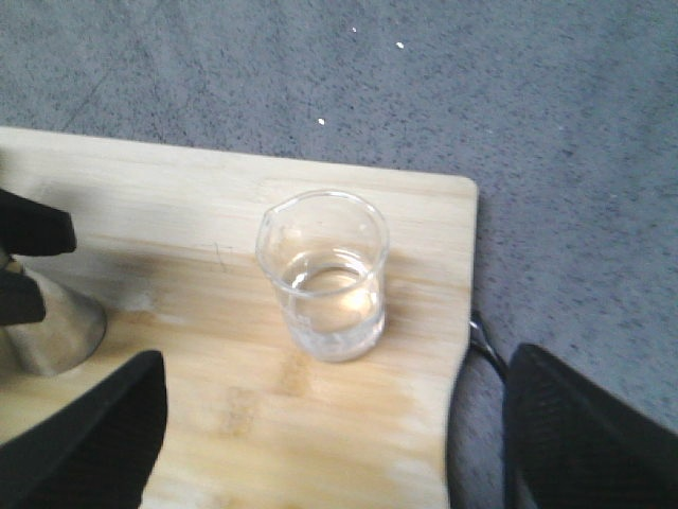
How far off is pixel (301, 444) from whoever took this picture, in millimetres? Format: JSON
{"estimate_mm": 200}
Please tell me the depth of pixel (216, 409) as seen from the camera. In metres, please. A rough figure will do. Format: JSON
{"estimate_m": 0.21}
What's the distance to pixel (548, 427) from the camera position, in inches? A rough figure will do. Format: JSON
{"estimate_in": 4}
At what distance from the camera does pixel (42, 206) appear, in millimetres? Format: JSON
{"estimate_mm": 201}
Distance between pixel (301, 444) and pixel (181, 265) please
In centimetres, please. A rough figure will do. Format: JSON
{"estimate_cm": 11}
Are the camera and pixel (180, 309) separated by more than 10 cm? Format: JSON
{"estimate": true}
